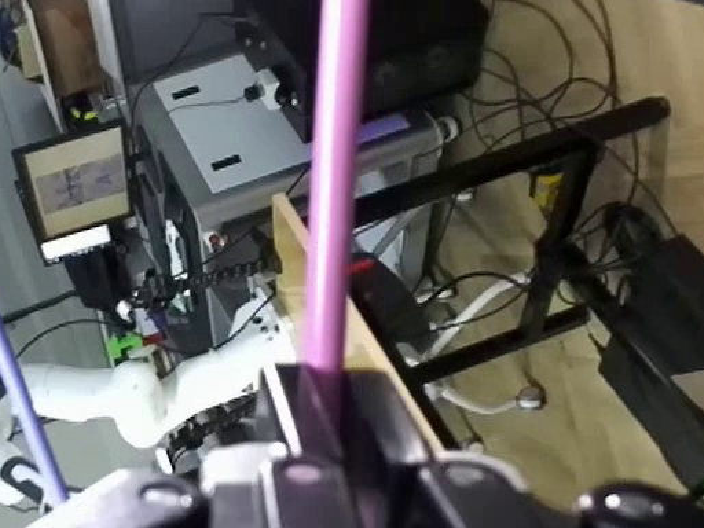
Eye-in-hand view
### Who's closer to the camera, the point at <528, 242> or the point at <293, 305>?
the point at <293, 305>

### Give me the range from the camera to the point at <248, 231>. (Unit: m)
2.89 meters

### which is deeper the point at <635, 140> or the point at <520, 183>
the point at <520, 183>

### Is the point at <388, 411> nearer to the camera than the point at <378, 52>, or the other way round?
the point at <388, 411>

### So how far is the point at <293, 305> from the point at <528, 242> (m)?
0.98 meters

